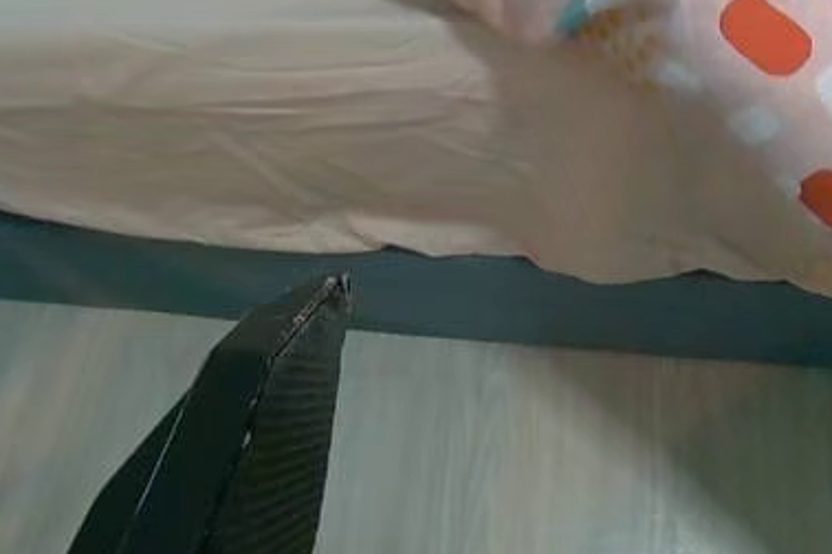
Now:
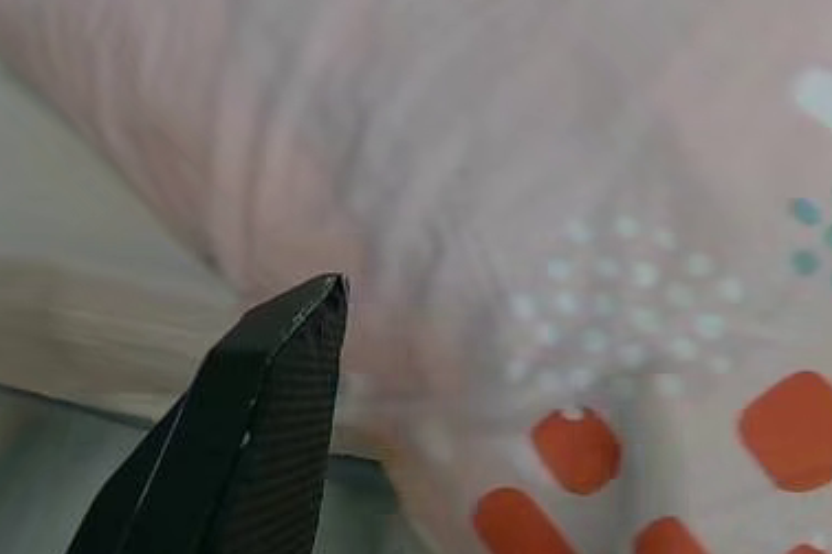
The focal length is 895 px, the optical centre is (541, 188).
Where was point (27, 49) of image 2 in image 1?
out of view
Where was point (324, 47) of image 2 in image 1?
out of view
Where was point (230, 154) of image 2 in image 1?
out of view
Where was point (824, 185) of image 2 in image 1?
out of view
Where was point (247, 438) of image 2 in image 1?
on the gripper
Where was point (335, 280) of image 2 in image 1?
on the gripper
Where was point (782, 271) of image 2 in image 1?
out of view
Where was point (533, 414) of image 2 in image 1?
out of view
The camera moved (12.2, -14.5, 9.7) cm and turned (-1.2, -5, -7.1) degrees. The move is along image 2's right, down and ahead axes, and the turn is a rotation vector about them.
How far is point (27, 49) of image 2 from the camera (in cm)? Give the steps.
In image 1: out of view, so can't triangulate
Depth ~ 31.4 cm
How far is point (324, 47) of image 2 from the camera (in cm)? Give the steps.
In image 1: out of view, so can't triangulate
Depth ~ 26.6 cm
